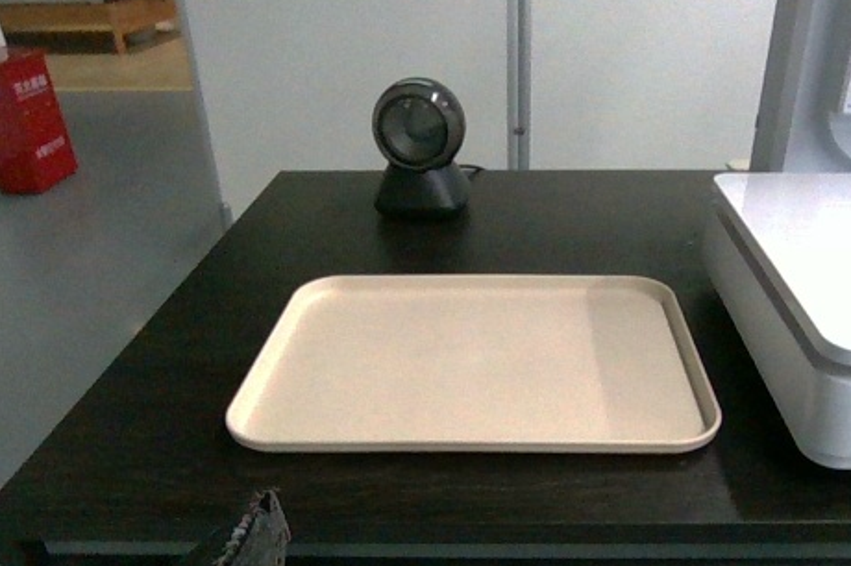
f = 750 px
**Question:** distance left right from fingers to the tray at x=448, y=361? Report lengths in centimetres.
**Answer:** For the tray at x=448, y=361: 5.3 cm left.

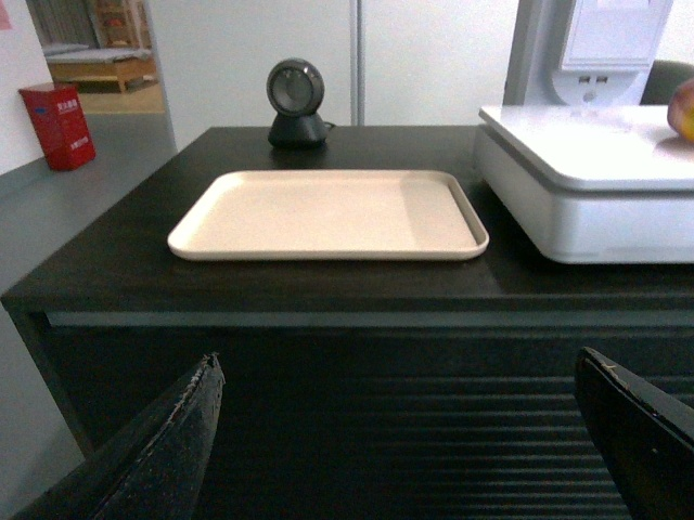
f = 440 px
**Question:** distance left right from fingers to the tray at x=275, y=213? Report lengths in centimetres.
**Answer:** For the tray at x=275, y=213: 9.6 cm left.

